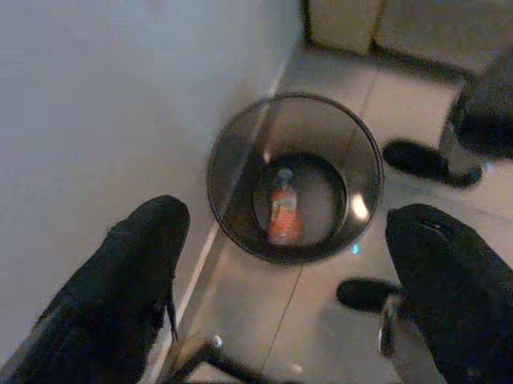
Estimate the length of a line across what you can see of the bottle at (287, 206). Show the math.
Physical size ≈ 5.2 cm
Edges: (271, 205), (297, 208)
Size in the image = √((297 − 271)² + (208 − 205)²) = 26 px
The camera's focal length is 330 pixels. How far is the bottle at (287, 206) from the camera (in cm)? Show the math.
Distance from the camera = focal length × physical size ÷ size in the image = 330 × 5.2 ÷ 26 = 66.0 cm
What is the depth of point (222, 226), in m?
0.497
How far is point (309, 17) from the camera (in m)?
0.667
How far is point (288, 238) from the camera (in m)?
0.628
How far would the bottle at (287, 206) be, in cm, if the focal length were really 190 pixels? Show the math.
Distance from the camera = focal length × physical size ÷ size in the image = 190 × 5.2 ÷ 26 = 38.0 cm
